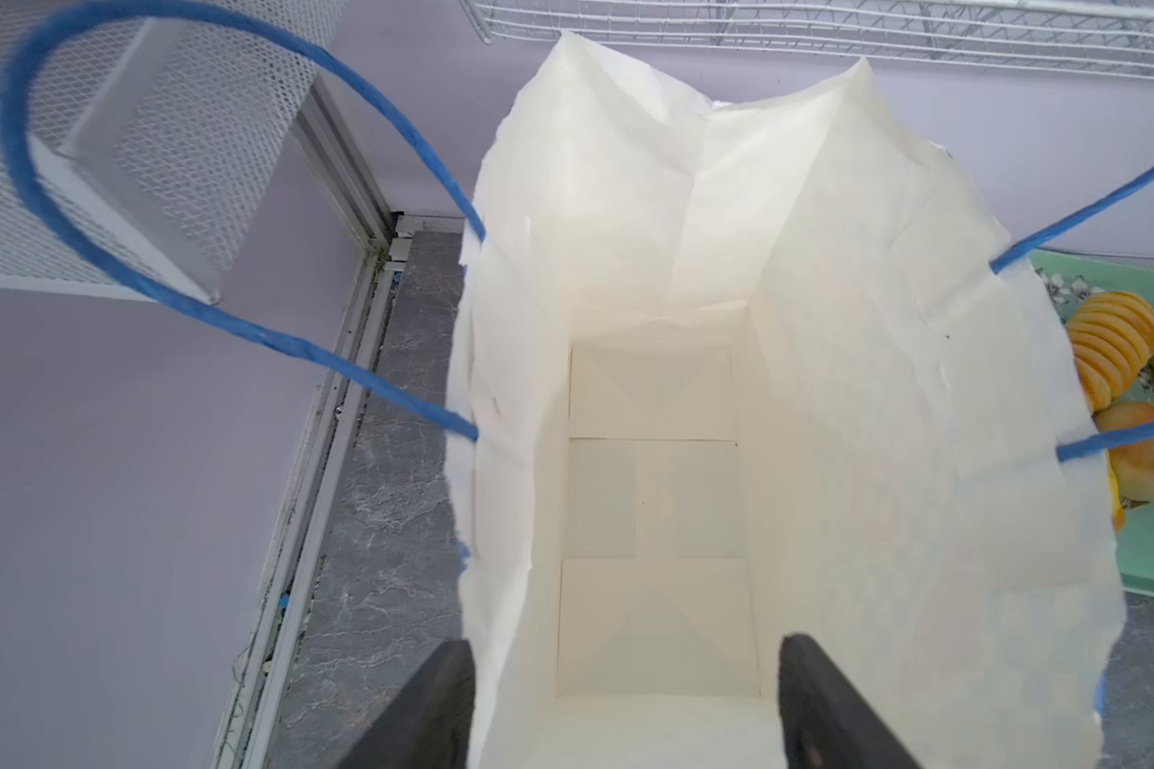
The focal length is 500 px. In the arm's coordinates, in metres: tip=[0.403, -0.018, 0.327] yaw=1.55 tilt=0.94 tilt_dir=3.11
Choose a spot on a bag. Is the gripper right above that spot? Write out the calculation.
Bag: at (728, 441)
Spot straight below the gripper: (604, 663)
Gap right in the picture: about 0.094 m
Gap up in the picture: about 0.141 m
Picture right, in the arm's axes = (cos(yaw), sin(yaw)) = (cos(1.55), sin(1.55)) = (0.021, 1.000)
Picture up, in the arm's axes = (-sin(yaw), cos(yaw)) = (-1.000, 0.021)
Move = gap right * picture right + gap up * picture up = 0.094 * (0.021, 1.000) + 0.141 * (-1.000, 0.021) = (-0.139, 0.097) m
Goal = tip + move = (0.403, -0.018) + (-0.139, 0.097) = (0.264, 0.079) m
Distance to move = sqrt((-0.139)^2 + 0.097^2) = 0.169 m
Lined up (within 0.02 m)? 0.169 >= 0.02, so no
